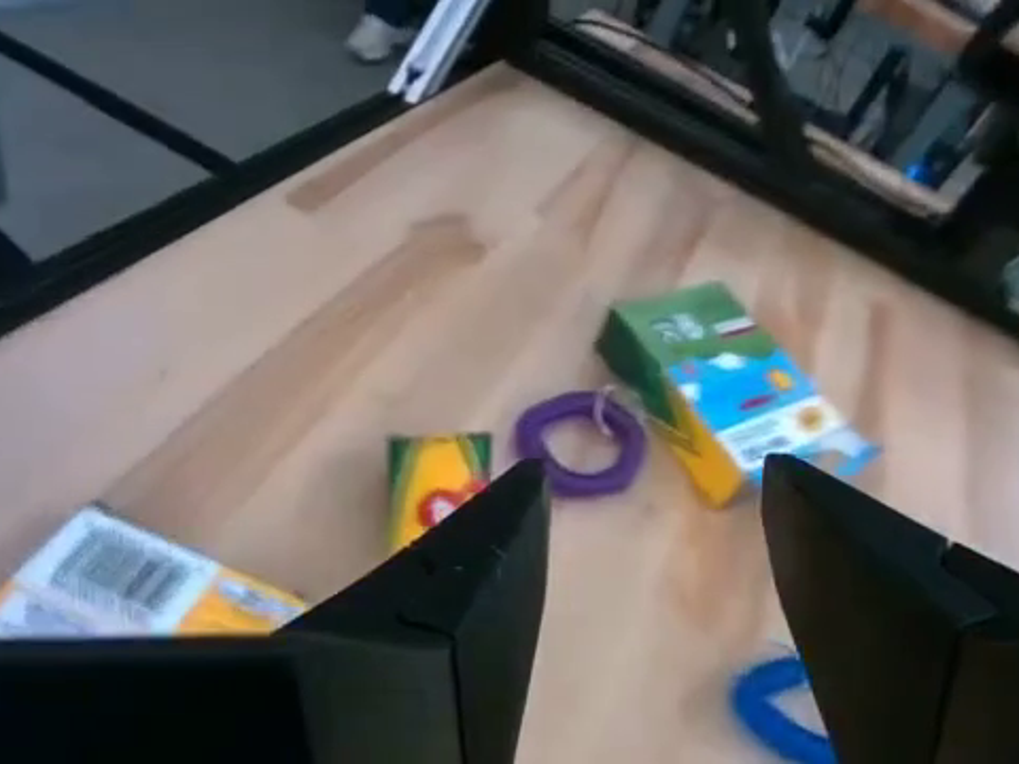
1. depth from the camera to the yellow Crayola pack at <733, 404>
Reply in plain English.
Relative to the camera, the yellow Crayola pack at <733, 404> sits at a depth of 290 mm.
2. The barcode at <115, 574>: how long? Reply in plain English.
At full length, the barcode at <115, 574> measures close to 28 mm.
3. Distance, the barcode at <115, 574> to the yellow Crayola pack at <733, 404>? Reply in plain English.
The segment joining the barcode at <115, 574> and the yellow Crayola pack at <733, 404> has a length of 217 mm.
